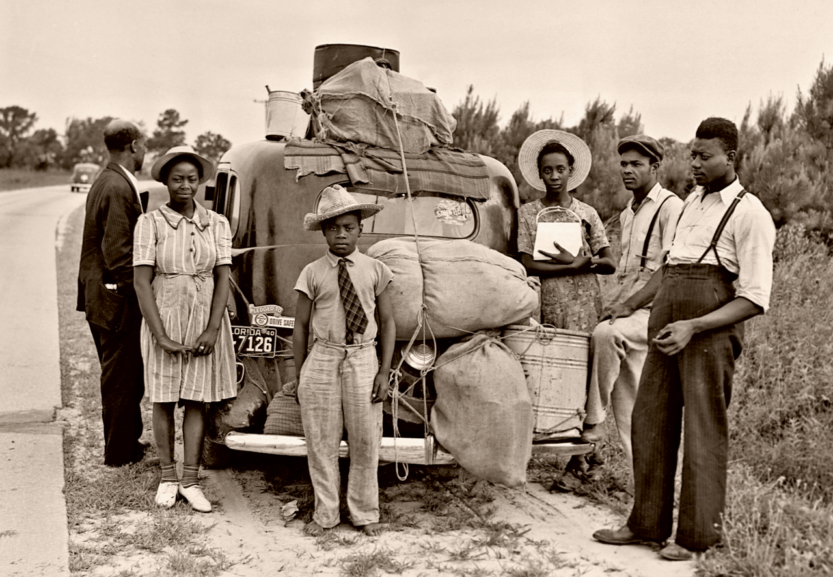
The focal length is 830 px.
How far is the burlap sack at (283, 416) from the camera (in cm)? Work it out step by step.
Edge pixels: (281, 390), (281, 435)
Actual size ≈ 25.8 cm
Size in the image = 435 − 390 = 45 px
Distance = focal length × actual size ÷ size in the image = 830 × 25.8 ÷ 45 = 475.9 cm
